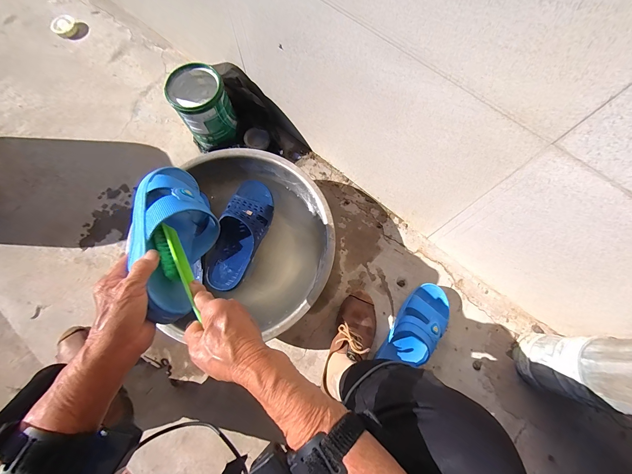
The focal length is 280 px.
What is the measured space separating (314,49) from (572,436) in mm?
919

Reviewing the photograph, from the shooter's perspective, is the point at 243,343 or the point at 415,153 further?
the point at 415,153

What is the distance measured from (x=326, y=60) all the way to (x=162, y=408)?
2.516 feet

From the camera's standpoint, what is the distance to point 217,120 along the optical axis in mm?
675

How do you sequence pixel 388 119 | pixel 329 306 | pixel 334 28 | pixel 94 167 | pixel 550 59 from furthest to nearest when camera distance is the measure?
pixel 94 167 → pixel 329 306 → pixel 388 119 → pixel 334 28 → pixel 550 59

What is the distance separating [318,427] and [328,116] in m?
0.557

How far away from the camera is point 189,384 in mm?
619

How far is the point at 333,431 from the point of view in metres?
0.231

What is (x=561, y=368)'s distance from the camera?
499mm

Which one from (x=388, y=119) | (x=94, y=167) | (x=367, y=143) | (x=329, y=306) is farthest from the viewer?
(x=94, y=167)

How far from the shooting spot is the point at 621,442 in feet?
1.870

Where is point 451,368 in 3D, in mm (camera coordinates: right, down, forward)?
(300, 293, 626)

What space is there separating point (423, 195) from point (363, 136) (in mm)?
172

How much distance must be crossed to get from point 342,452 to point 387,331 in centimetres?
44.5

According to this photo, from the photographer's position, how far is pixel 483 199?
1.558 feet

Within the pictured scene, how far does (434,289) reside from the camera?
2.103 ft

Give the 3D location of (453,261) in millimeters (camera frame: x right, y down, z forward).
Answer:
(334, 59, 682)

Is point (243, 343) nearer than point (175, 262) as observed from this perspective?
Yes

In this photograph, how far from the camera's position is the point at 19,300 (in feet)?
2.204

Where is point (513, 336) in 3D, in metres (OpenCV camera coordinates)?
(0.445, 0.225, 0.635)

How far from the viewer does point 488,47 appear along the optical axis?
305 millimetres

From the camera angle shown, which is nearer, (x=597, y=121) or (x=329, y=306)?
(x=597, y=121)

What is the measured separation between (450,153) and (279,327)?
41.9cm
